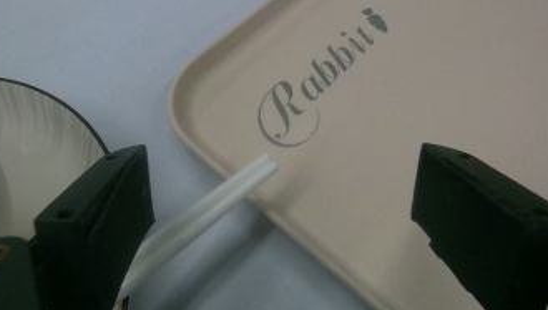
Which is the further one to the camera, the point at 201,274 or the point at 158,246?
the point at 201,274

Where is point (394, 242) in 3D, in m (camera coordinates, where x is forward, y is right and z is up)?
(0.144, 0.046, -0.034)

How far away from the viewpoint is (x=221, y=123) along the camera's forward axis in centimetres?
16.8

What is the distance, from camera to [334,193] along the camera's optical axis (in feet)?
0.50

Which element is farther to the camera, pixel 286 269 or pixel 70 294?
pixel 286 269

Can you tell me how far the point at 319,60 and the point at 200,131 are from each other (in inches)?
2.86

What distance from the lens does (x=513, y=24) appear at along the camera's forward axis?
0.662 feet

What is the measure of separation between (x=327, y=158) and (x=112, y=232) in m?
0.11

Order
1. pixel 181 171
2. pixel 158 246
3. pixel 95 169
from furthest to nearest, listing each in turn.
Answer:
pixel 181 171 > pixel 158 246 > pixel 95 169

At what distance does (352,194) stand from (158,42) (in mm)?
133

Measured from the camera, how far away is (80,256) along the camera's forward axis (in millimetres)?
60

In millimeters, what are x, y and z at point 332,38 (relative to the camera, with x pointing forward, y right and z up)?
(194, 31, 63)

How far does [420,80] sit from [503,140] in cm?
4.5

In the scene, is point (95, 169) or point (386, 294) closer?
point (95, 169)

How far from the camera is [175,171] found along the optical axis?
6.31 inches

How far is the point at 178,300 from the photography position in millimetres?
135

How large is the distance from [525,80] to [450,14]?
0.05m

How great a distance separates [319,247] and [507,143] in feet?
0.33

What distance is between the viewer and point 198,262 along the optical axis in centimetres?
14.2

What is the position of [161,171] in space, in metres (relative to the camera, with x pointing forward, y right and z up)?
(0.160, -0.051, -0.007)

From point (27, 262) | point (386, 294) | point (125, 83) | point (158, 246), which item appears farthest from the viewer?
point (125, 83)

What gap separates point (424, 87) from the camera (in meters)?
0.18

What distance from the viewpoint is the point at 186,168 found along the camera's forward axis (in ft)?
0.53
